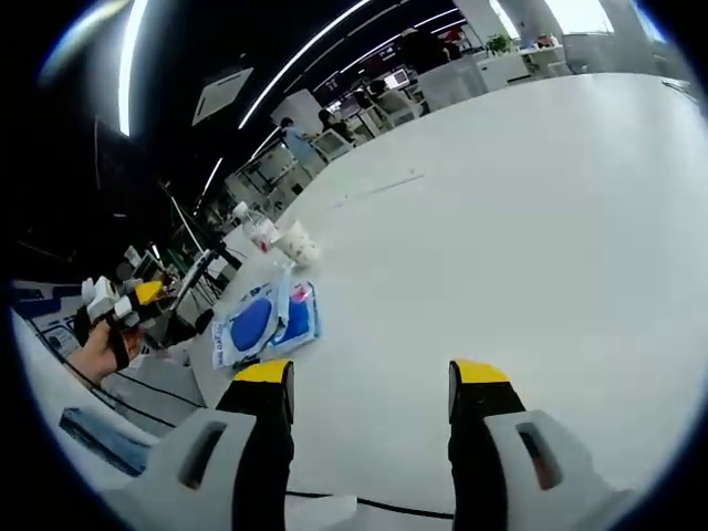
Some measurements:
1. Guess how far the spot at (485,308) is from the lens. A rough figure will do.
0.18 m
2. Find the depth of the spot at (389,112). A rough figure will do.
2.45 m
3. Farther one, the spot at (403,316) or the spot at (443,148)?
the spot at (443,148)
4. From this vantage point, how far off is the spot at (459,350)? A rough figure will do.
0.17 m
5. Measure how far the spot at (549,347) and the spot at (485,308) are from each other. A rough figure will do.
0.07 m
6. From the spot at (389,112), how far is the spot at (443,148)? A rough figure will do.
2.52 m
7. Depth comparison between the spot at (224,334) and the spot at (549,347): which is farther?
the spot at (224,334)
